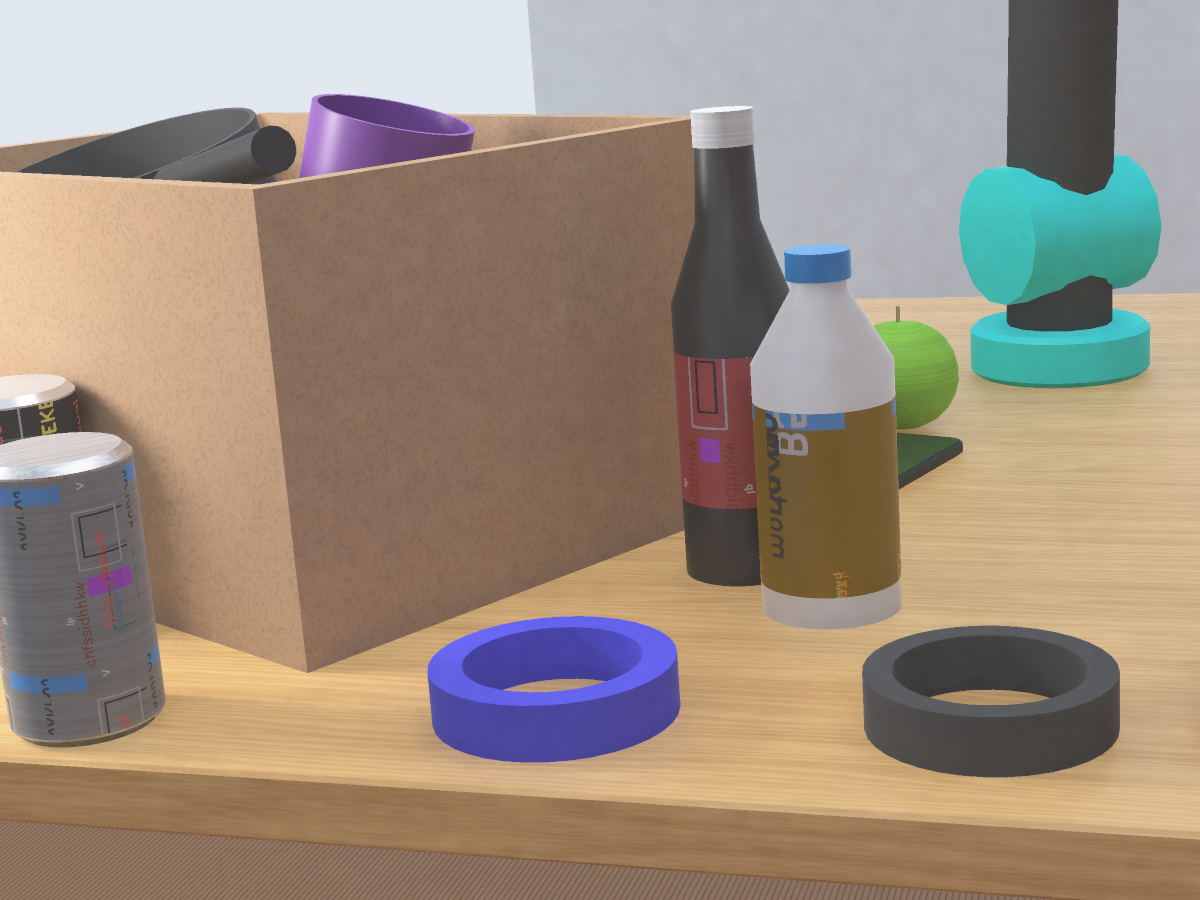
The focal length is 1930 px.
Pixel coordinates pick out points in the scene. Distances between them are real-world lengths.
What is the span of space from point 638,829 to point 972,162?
4.633m

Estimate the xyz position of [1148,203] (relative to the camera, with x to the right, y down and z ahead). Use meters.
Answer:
(0.375, -0.168, 1.317)

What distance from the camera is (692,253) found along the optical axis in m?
0.932

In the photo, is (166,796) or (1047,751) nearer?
(1047,751)

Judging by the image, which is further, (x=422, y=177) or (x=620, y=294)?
(x=620, y=294)

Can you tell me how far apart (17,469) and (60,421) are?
6.16 inches

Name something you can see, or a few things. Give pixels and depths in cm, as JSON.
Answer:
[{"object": "can", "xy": [75, 592], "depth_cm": 79.0}]

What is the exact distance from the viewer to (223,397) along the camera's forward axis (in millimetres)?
873

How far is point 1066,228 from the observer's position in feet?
4.243

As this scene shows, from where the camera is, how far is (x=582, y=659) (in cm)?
84.3

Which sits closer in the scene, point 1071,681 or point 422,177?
point 1071,681

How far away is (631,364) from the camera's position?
1006 millimetres

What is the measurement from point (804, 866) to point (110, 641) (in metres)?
0.303

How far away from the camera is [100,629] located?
0.798m

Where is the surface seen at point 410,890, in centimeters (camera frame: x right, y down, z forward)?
(-25.7, 59.7, 261.1)

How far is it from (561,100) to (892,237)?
1.514 metres

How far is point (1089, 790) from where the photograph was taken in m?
0.702

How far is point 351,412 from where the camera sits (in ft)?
2.873
